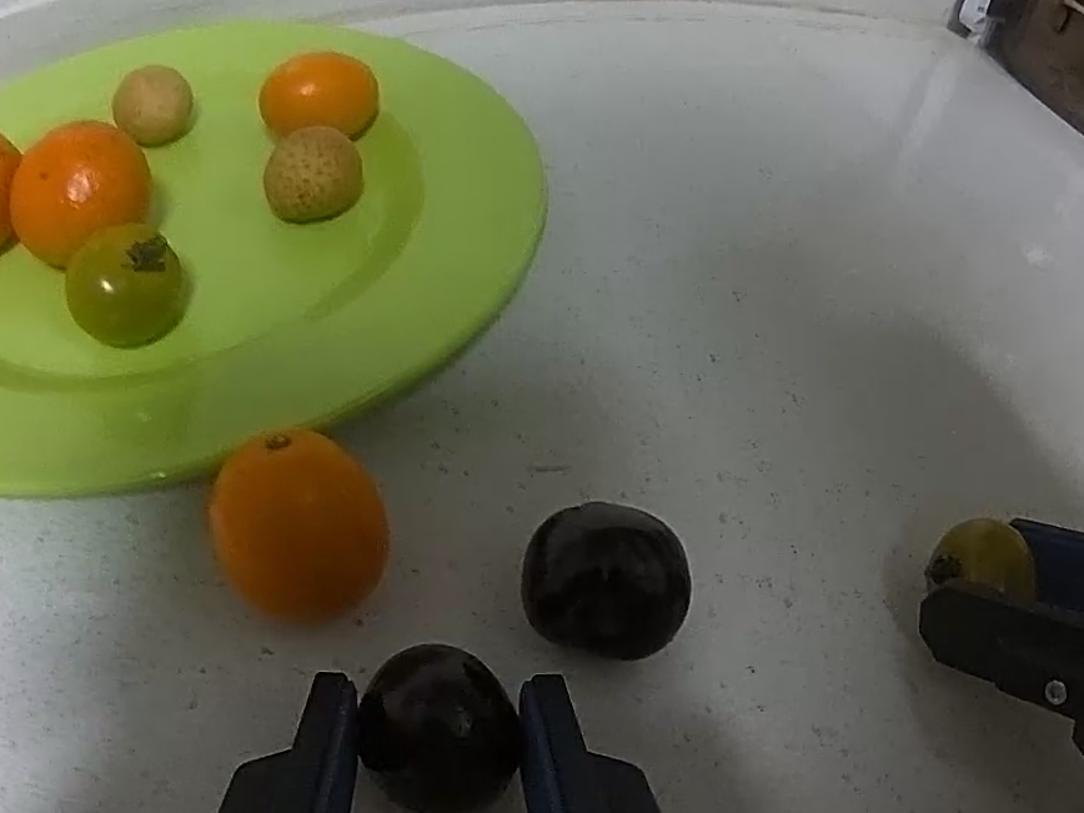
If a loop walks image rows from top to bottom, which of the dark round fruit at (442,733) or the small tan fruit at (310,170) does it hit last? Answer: the dark round fruit
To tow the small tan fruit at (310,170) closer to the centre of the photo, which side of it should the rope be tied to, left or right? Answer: right
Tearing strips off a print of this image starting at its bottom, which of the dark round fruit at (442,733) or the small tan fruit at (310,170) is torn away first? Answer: the dark round fruit
